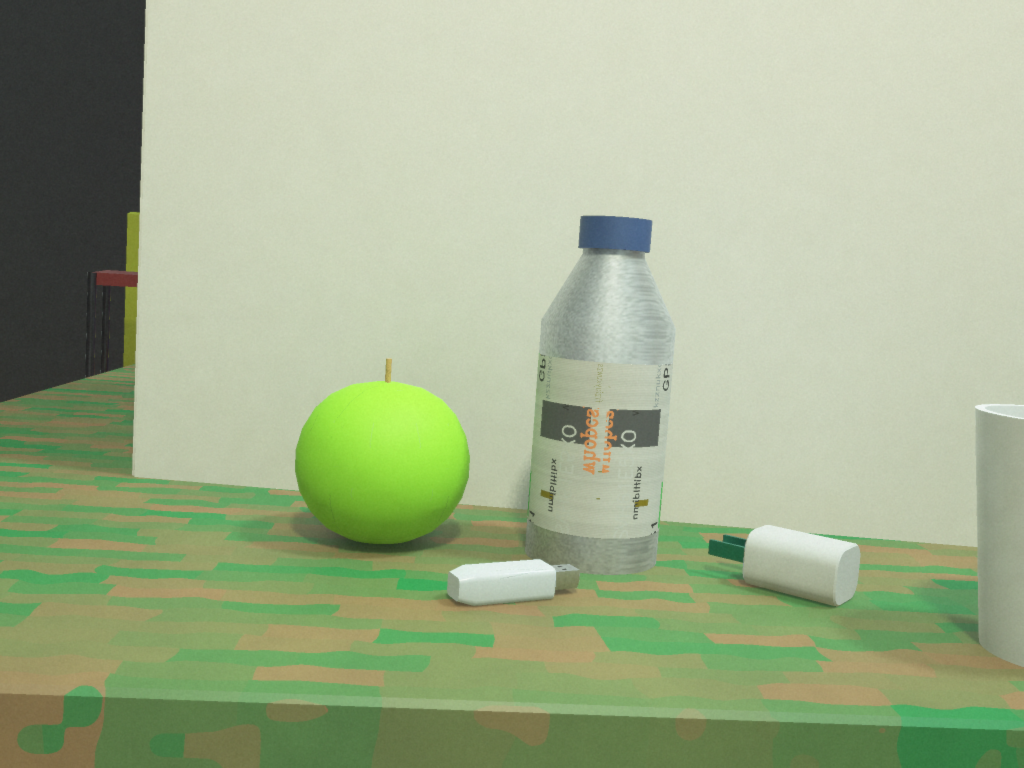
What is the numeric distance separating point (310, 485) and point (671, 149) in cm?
23.7

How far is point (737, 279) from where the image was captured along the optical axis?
494 mm

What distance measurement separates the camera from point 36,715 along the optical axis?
0.268 metres

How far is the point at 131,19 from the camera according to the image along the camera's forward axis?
13.997 feet

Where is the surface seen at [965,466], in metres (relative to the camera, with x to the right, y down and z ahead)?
(0.223, 0.041, 0.495)

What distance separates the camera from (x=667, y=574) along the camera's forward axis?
16.26 inches

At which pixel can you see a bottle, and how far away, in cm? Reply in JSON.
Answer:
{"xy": [602, 407], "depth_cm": 39.9}

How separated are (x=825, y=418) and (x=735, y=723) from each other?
0.248 m

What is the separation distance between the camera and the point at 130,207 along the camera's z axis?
4.368 metres

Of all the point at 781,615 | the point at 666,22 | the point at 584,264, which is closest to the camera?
the point at 781,615

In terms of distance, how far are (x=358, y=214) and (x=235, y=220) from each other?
0.063 m

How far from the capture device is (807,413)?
0.498 meters

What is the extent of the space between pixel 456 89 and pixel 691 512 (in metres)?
0.240

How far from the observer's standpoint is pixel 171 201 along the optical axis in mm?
510

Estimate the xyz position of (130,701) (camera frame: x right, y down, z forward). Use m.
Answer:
(-0.102, 0.085, 0.269)

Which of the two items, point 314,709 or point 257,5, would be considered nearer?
point 314,709

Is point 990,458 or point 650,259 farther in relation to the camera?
point 650,259

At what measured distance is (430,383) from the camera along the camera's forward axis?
510 millimetres
